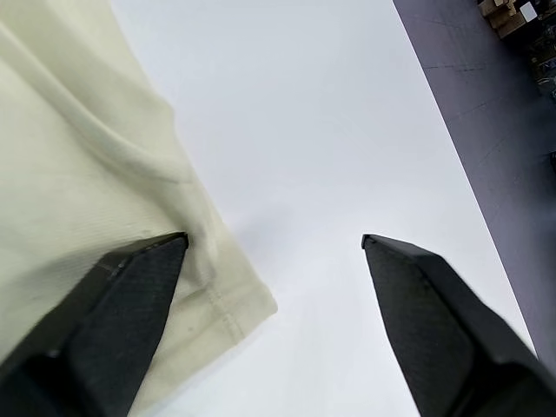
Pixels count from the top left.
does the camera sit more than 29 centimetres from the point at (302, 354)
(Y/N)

N

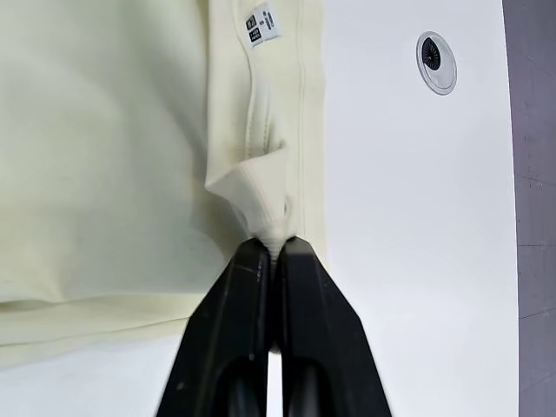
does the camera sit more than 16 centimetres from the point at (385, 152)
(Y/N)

Y

